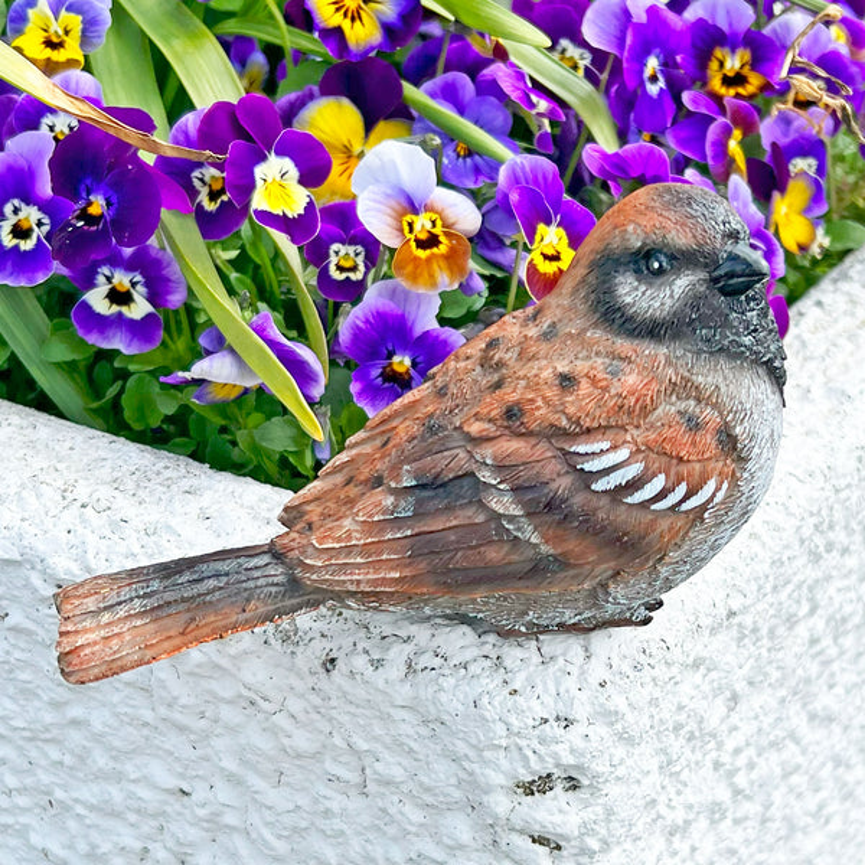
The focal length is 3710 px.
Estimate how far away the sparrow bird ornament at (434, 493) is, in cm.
79.8
